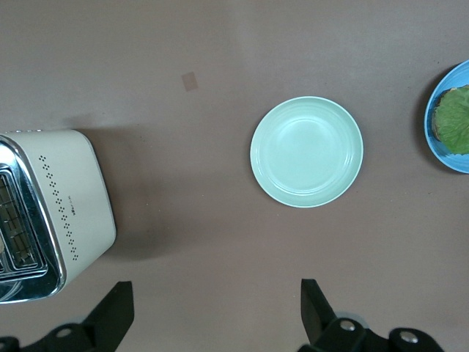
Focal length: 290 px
Prompt: Tell me whether the jaws would still fall short of the toaster once pushed 50 centimetres along their axis.
Response: No.

Prompt: Say whether the arm needs to shift left or right to align with the mint-green plate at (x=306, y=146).
Response: Right.

Prompt: Please say whether the toaster lies to the right of the robot's hand.
Response: No.

